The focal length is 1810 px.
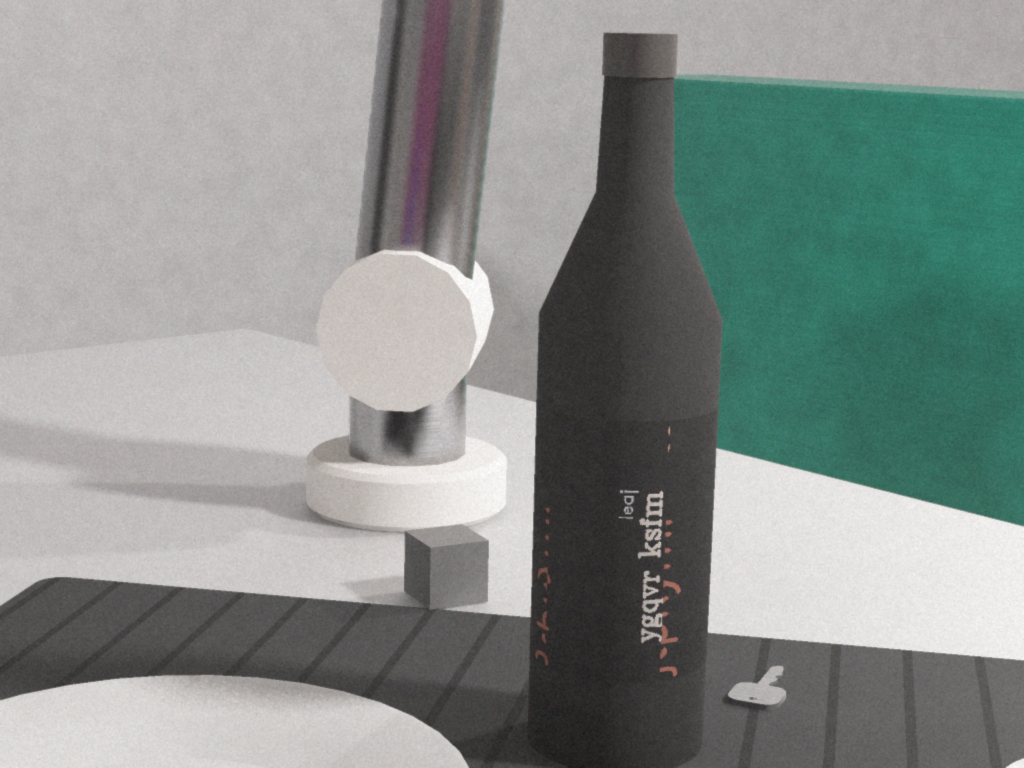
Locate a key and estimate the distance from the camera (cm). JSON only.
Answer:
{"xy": [760, 692], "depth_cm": 83.5}

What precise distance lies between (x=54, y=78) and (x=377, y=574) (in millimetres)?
3307

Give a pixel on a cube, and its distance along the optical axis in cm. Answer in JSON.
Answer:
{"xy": [446, 566], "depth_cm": 94.8}

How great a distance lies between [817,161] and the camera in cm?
271.9

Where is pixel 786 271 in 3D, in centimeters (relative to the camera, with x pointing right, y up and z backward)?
(42.4, 17.4, -278.9)

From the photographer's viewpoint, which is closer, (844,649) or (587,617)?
(587,617)

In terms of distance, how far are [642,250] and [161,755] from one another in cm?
28.6

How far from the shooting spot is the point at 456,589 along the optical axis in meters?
0.954

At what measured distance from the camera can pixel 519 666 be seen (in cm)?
87.0

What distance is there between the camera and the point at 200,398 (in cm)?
144.9

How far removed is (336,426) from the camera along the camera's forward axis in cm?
136.3

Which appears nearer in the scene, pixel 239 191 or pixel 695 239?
pixel 695 239

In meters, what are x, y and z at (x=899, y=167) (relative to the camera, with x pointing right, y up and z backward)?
(0.559, 0.313, -2.610)

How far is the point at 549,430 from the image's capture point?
0.738 meters

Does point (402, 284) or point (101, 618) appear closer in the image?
point (101, 618)

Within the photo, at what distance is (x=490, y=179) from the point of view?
461.9 centimetres

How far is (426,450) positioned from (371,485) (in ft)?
0.146

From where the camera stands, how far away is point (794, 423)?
110.73 inches

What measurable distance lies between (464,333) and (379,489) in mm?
107
